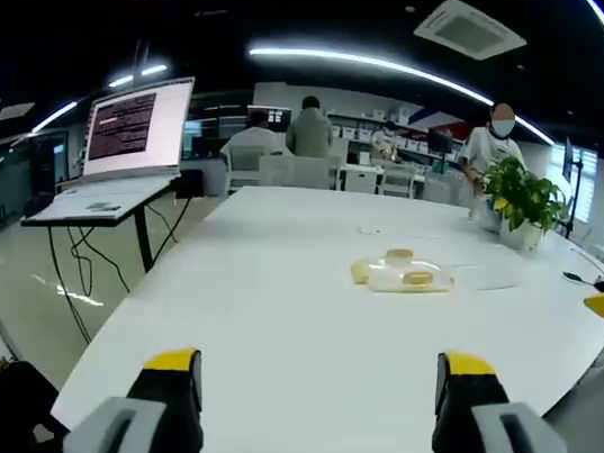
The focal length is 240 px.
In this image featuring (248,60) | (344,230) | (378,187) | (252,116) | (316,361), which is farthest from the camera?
(248,60)

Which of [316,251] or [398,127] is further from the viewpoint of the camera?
[398,127]

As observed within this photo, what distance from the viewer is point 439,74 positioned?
3.444 meters

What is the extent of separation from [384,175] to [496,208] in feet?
8.866

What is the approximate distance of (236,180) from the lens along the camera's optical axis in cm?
259.8

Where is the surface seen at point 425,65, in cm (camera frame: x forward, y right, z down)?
(337.3, 230.5, -322.1)

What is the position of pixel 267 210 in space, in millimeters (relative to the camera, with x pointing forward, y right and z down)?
(788, -117, -53)

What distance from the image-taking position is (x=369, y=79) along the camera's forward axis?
16.096ft

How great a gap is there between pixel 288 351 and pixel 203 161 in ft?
16.233

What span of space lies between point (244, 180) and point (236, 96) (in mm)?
3608

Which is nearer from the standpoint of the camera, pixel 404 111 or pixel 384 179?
pixel 384 179

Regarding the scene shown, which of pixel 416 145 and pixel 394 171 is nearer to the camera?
pixel 394 171

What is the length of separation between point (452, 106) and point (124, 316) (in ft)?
23.210

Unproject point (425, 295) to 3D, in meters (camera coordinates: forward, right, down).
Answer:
(0.357, 0.213, 0.117)

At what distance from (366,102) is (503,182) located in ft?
18.044

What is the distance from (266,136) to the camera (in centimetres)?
246.1

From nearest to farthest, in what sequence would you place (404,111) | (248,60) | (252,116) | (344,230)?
(344,230), (252,116), (248,60), (404,111)

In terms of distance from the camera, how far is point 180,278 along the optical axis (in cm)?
36.9

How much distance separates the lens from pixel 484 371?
0.209 ft

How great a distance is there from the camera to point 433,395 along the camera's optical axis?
17.3 cm

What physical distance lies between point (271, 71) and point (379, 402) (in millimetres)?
6240

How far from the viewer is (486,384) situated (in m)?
0.055

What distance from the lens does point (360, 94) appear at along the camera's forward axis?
513.2 cm
